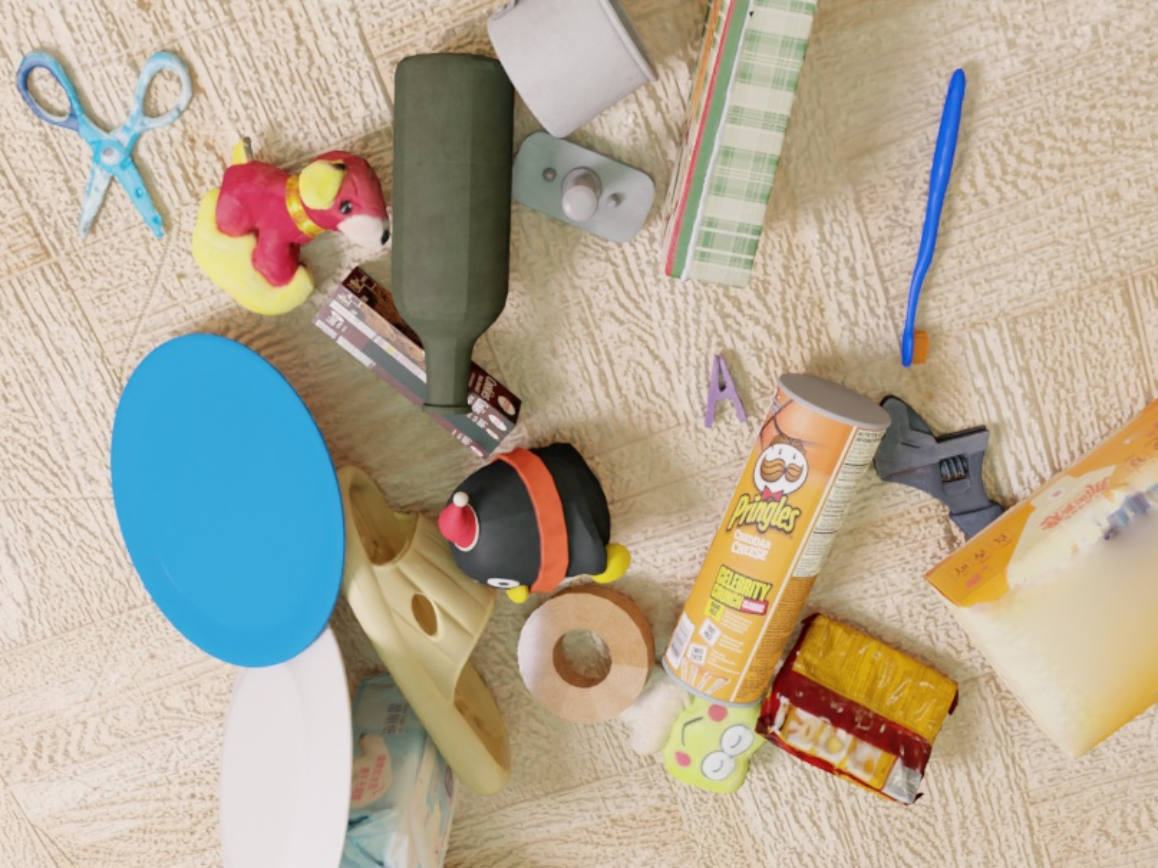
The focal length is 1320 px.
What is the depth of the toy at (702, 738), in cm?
95.0
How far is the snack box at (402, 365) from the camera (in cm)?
85.4
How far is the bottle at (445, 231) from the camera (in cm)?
78.9
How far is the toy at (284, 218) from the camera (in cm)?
82.4
